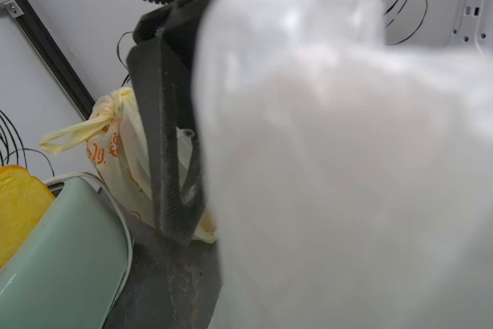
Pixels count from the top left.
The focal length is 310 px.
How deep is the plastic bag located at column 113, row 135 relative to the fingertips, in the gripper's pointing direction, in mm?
344 mm ahead.
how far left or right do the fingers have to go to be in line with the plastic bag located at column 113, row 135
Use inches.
That's 9.4 in left.
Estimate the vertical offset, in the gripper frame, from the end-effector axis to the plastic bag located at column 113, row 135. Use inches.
Move 5.3 in down.
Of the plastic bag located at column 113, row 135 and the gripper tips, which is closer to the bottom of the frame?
The gripper tips are nearer the bottom of the frame than the plastic bag located at column 113, row 135.
